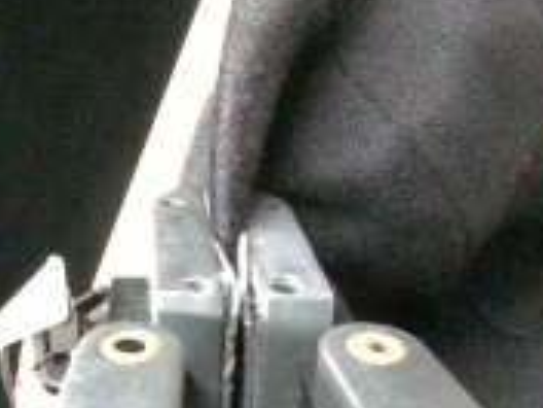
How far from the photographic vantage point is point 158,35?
4.994ft

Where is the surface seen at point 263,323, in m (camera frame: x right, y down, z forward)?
(-0.001, 0.015, 0.084)

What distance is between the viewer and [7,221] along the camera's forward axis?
1326 millimetres

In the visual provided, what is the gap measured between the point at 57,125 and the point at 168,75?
313 millimetres

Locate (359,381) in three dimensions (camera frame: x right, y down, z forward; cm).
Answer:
(0.9, 1.8, 7.2)

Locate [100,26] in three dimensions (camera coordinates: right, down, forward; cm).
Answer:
(-37.1, -38.5, 140.8)

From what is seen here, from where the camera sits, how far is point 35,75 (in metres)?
1.319

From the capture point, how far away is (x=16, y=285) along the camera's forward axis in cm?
136.6

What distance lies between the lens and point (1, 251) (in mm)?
1329

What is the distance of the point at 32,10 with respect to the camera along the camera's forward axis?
4.243ft

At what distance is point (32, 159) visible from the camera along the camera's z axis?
134.3cm

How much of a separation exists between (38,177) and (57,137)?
0.095 meters

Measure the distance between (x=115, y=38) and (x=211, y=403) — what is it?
1450 mm

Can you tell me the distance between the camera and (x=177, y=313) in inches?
3.31

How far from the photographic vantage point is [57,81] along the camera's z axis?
135.5 centimetres
